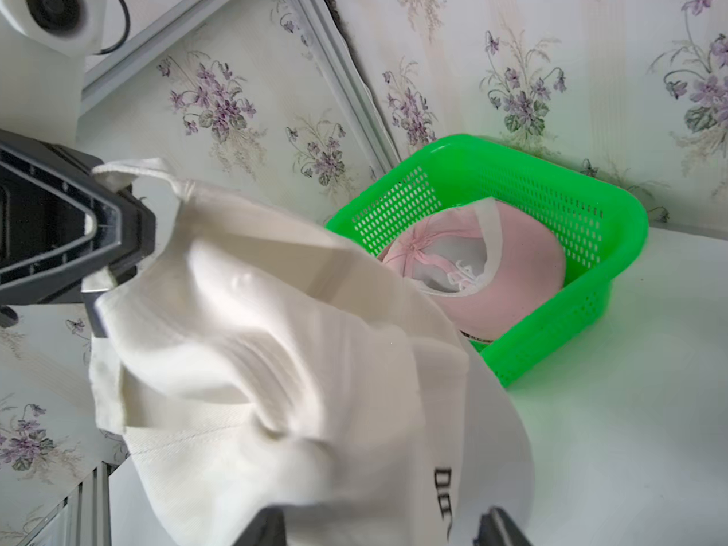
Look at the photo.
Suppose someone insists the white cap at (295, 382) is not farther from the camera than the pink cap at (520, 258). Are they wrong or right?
right
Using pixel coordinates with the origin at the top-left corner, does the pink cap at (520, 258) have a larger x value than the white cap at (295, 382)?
yes
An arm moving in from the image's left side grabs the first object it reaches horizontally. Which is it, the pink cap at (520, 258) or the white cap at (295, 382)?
the white cap
